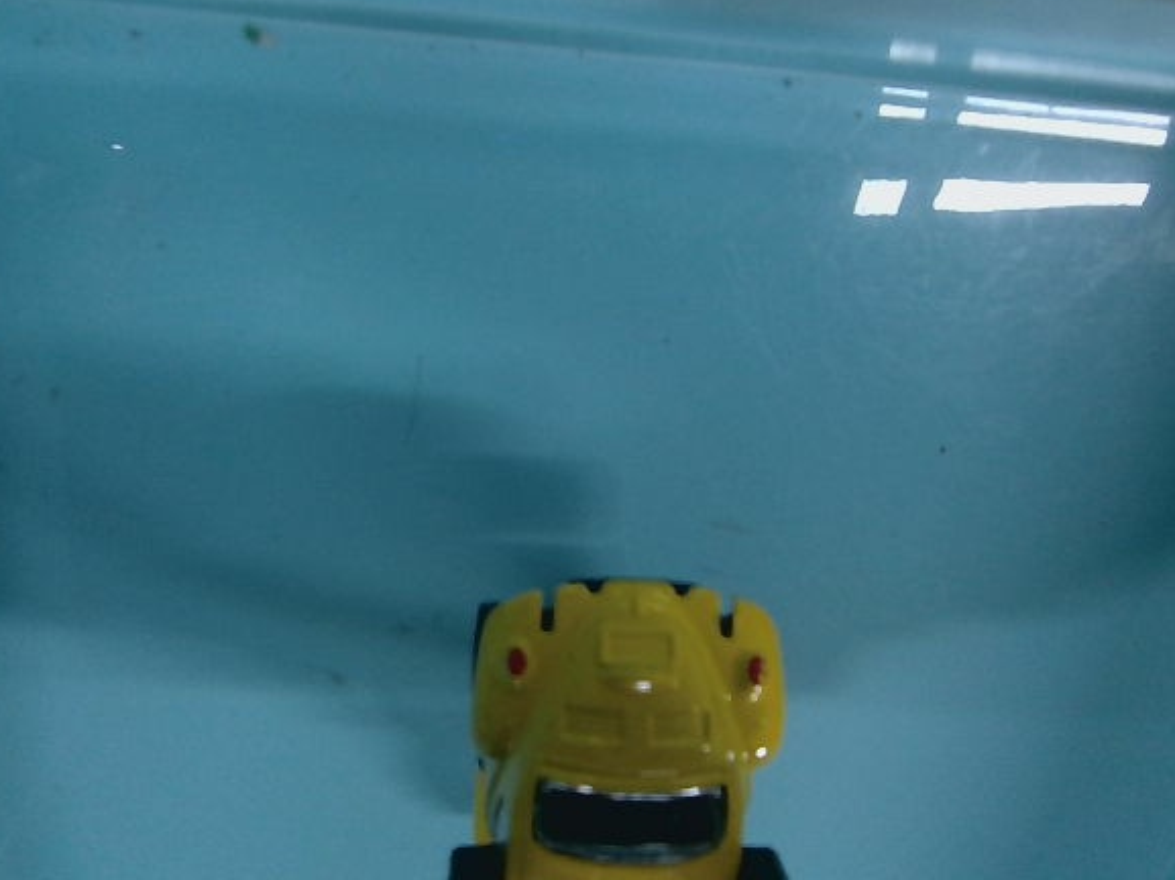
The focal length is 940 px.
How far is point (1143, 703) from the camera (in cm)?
22.5
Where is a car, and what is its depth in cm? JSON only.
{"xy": [630, 697], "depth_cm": 13.1}
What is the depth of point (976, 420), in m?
0.192
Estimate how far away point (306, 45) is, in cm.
15.8
